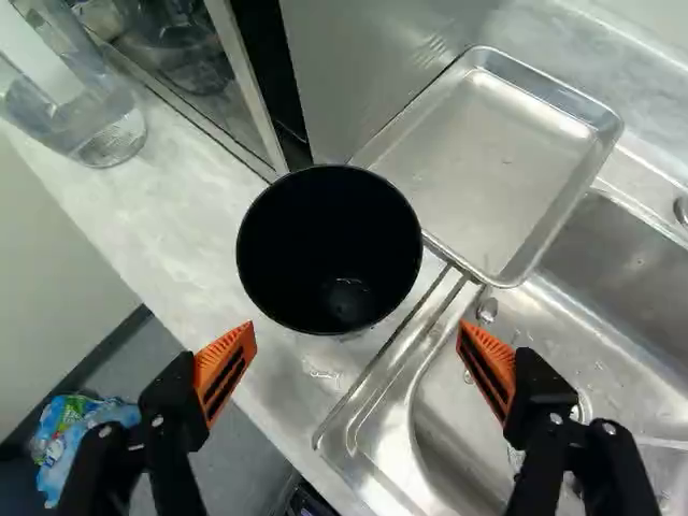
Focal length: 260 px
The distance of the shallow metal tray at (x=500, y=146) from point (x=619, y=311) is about 0.34 m.
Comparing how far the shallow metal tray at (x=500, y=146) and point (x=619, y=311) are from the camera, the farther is point (x=619, y=311).
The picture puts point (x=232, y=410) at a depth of 0.97 m.
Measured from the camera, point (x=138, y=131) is 0.33 m away.
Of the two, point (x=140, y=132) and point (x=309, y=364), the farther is point (x=140, y=132).
